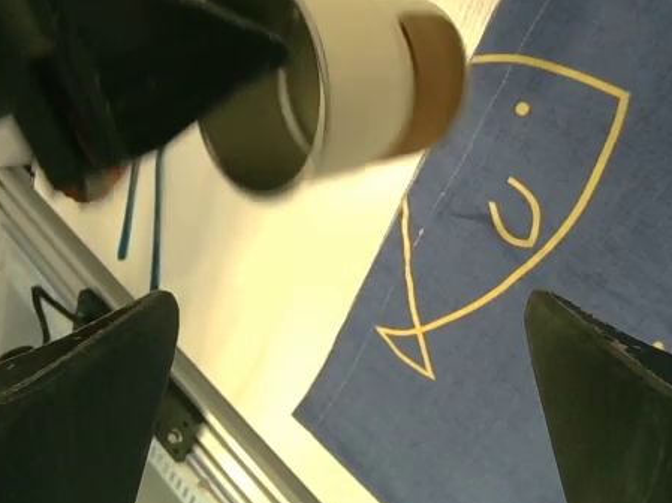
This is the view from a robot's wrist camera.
**pointing line of jaws within 3 cm of the cup at pixel (349, 80)
Yes or no?**
yes

**Would the cup at pixel (349, 80) remain out ahead of the end effector after it moves 3.9 cm forward? Yes or no?**
yes

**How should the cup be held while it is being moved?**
Grip it firmly but gently.

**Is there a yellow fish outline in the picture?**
Yes, there is a yellow outline of a fish.

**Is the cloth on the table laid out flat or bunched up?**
It is laid out flat.

